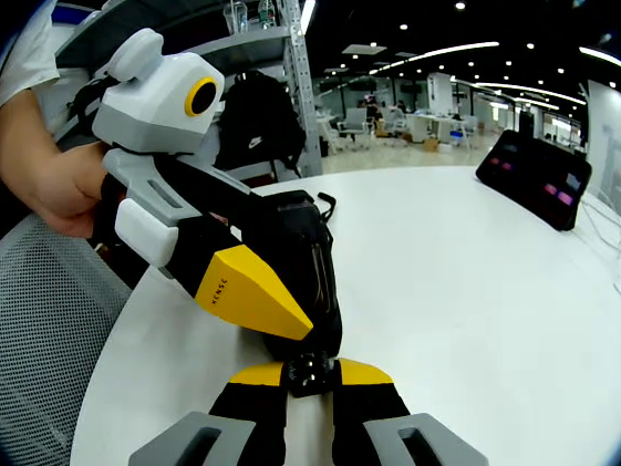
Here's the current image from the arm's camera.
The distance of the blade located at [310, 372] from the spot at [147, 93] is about sixteen centimetres.
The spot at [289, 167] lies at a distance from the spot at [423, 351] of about ninety-four centimetres.
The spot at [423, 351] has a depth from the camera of thirteen centimetres.
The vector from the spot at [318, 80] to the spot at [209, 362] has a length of five hundred eighty-six centimetres.
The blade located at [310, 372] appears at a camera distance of eleven centimetres.
